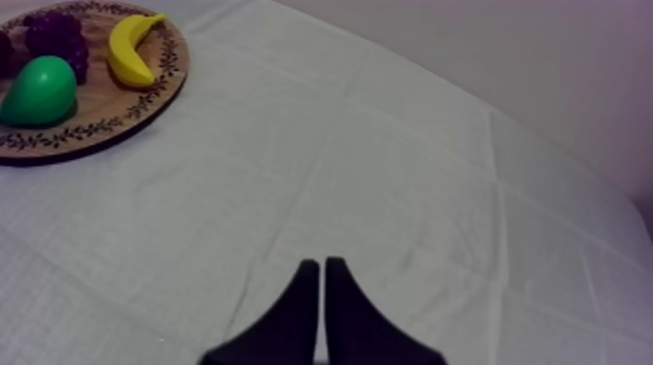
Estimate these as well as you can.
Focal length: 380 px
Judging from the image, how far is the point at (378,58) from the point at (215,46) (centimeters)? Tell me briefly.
25.4 centimetres
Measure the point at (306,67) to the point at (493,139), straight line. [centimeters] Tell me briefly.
Somewhere around 28.8 centimetres.
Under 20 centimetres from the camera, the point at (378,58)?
No
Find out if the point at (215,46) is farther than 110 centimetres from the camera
No
